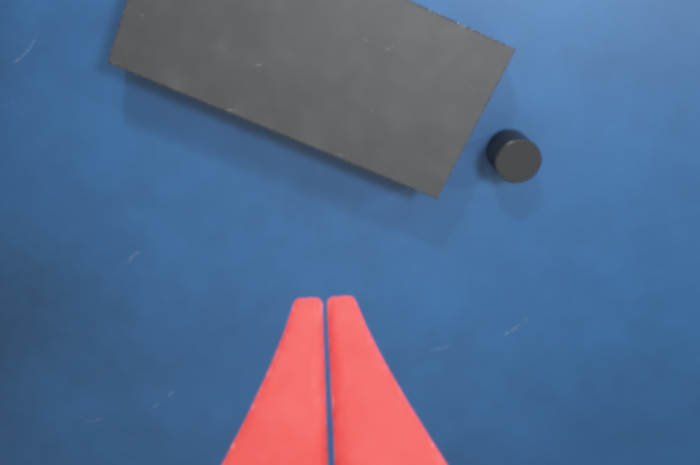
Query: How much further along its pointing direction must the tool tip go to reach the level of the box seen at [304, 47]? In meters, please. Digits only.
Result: 0.282
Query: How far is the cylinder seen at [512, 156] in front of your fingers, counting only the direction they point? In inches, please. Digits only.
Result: 11.4
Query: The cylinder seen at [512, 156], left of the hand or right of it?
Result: right
